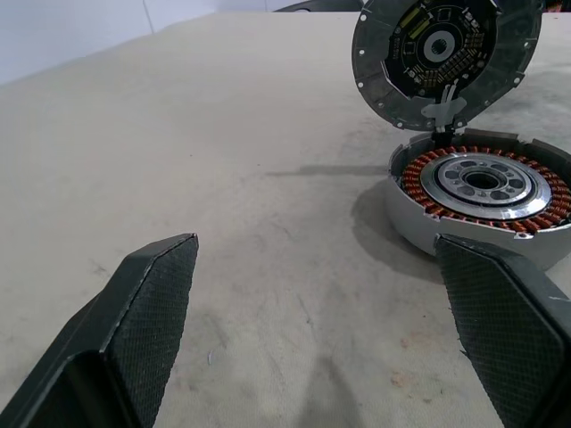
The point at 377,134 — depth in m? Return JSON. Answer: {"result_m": 0.258}
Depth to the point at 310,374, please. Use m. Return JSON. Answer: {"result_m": 0.127}
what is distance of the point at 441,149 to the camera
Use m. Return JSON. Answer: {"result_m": 0.195}
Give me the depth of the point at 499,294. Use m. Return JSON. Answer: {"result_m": 0.072}
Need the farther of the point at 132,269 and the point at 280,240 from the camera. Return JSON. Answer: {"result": "point at 280,240"}
